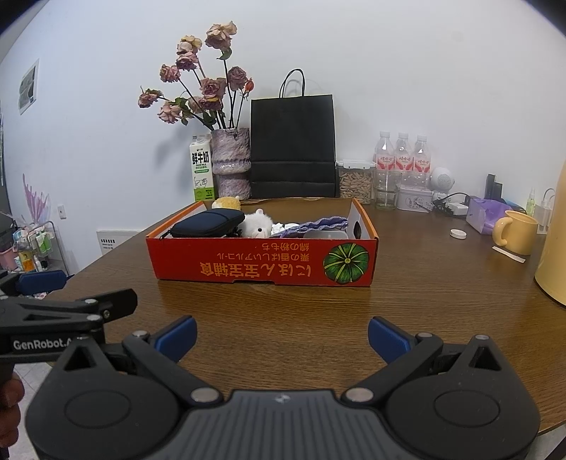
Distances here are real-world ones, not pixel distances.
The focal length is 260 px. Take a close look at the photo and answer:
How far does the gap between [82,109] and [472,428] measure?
160.3 centimetres

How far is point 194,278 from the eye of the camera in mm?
378

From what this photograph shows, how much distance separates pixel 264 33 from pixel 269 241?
0.820m

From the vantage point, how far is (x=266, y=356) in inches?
9.68

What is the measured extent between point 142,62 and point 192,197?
678 millimetres

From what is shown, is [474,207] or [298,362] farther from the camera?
[474,207]

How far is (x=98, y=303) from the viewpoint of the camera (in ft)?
0.418

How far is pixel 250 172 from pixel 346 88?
1.378 ft

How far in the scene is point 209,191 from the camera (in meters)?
0.864

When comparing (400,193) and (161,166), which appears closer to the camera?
(400,193)

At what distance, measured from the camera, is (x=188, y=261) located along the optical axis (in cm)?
36.4

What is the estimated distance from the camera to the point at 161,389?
0.053 m

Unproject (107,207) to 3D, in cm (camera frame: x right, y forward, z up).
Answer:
(-91.4, 112.0, 24.6)

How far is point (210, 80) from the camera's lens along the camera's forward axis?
58.7 centimetres

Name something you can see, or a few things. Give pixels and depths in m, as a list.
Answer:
- white plush toy [257, 225]: 0.486 m
- red cardboard box [262, 262]: 0.349 m
- purple knitted cloth [315, 225]: 0.360 m
- dark blue pouch [207, 223]: 0.368 m

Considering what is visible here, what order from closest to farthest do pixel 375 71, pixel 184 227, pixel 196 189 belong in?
pixel 184 227, pixel 375 71, pixel 196 189

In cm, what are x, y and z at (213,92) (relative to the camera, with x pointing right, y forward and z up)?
(-19.6, 61.1, 45.4)

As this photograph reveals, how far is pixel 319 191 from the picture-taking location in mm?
759
